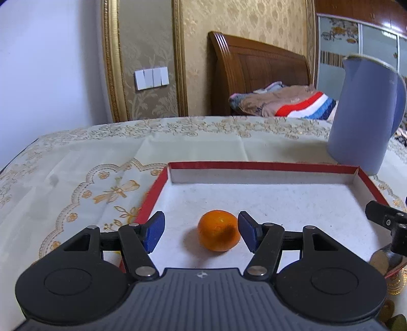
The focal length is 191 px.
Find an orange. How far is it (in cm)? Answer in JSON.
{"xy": [219, 230], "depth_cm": 17.2}
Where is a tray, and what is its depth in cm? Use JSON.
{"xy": [254, 167], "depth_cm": 26.0}
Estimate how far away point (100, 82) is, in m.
0.709
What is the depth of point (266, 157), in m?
0.341
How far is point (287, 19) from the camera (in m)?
1.468
